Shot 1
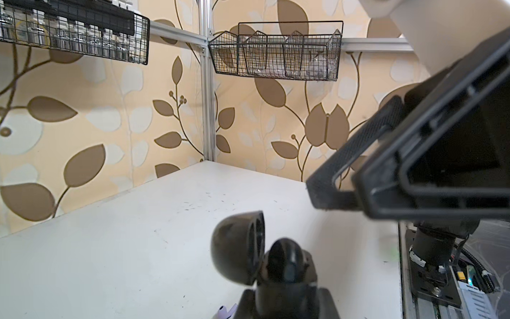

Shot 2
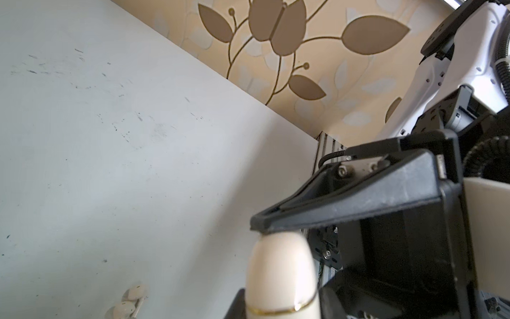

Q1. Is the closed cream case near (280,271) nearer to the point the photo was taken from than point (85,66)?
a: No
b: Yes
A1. b

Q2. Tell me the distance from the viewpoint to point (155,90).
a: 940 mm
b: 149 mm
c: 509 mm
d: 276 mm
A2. c

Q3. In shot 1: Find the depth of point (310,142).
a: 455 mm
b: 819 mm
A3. b

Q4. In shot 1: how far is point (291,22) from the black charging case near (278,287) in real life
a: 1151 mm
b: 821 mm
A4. b

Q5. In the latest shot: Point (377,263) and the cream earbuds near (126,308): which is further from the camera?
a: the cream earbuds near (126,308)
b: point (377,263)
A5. a

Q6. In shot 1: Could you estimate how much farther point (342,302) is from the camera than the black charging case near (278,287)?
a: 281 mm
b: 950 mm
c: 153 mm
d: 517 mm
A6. a

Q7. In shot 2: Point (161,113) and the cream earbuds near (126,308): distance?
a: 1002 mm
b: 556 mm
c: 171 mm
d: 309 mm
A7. d

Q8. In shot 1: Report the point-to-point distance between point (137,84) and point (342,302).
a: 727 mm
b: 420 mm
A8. a

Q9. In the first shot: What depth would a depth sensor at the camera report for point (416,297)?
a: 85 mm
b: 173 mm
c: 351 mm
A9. c

